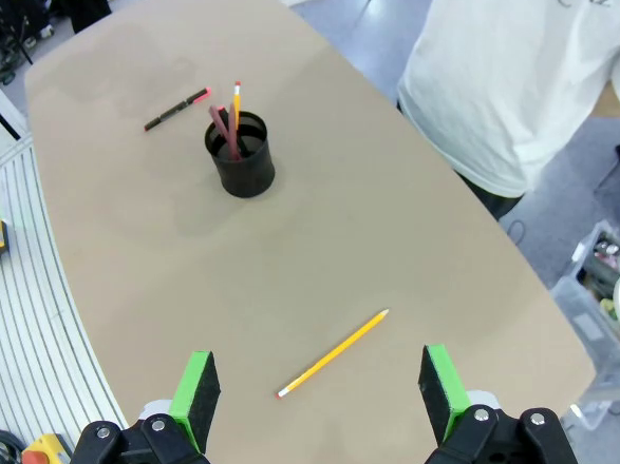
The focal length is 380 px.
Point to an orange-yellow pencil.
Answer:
[236,104]

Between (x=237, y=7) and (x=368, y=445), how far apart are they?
2.818ft

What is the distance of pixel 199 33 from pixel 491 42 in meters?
0.565

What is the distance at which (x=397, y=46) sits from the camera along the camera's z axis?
1996 mm

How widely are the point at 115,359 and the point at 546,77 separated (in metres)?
0.722

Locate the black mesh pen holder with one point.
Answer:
[241,156]

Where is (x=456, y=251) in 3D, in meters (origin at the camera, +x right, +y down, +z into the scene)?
(0.208, 0.026, 0.518)

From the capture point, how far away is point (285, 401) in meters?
0.446

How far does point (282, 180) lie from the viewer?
0.565m

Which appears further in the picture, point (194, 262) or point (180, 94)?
point (180, 94)

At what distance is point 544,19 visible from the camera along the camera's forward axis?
0.384 metres

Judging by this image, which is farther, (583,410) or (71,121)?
(583,410)

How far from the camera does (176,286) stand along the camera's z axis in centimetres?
50.5

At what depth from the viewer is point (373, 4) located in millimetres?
2165

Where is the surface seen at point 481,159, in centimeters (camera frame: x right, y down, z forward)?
(31.1, -13.4, 64.6)

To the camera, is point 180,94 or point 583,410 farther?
point 583,410

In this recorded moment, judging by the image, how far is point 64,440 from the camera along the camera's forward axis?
0.528 m

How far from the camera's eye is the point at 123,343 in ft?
1.554

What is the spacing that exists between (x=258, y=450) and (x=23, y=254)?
2.134 feet
